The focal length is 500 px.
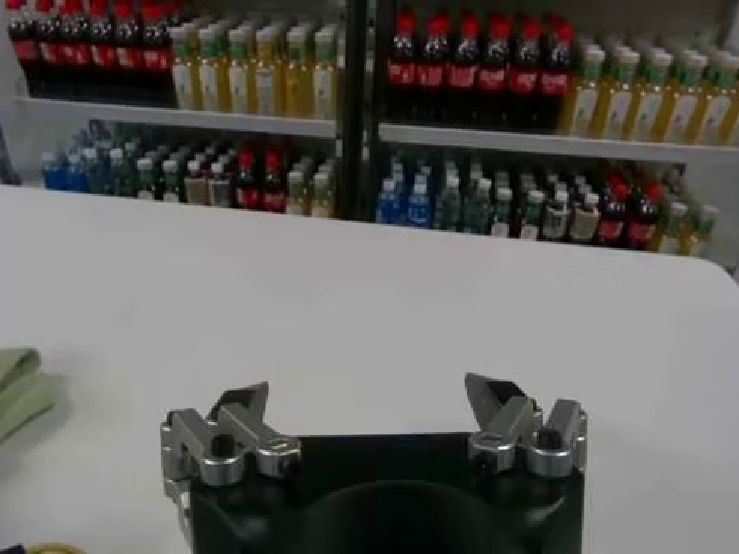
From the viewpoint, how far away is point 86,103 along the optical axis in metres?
1.272

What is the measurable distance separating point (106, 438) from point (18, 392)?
0.084 meters

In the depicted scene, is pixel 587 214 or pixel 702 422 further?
pixel 587 214

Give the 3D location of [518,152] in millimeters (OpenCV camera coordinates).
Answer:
(426, -355, 1442)

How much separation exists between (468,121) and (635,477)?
1.048m

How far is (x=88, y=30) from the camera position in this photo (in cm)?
122.8

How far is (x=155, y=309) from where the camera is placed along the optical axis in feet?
1.422

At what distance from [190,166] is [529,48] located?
0.906 m

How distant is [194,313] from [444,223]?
97.9cm

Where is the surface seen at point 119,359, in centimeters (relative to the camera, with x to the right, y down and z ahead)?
(-19.3, 6.3, 37.8)

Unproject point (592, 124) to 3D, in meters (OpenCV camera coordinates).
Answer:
(0.528, -0.362, 1.197)

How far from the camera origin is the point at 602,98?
1.162 metres

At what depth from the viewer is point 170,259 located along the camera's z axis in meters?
0.503

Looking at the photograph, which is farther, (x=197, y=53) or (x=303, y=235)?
(x=197, y=53)

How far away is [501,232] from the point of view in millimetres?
1316

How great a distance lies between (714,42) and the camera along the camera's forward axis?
1.367 m

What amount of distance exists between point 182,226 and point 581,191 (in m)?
1.071

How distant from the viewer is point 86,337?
395mm

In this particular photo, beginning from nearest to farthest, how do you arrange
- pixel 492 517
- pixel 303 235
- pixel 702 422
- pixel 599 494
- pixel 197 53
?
pixel 492 517, pixel 599 494, pixel 702 422, pixel 303 235, pixel 197 53

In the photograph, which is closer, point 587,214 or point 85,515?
point 85,515

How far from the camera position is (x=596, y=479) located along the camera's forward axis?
313 millimetres

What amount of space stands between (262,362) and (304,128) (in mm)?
967

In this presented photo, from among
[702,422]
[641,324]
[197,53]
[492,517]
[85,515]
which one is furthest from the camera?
[197,53]
